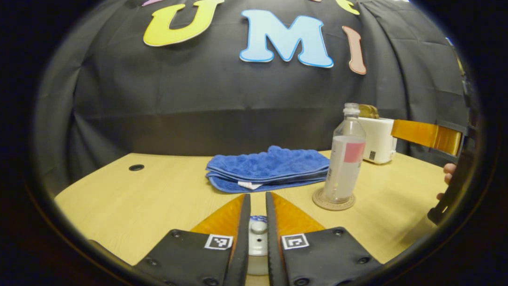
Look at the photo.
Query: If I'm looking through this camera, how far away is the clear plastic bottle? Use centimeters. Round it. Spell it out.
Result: Twenty centimetres.
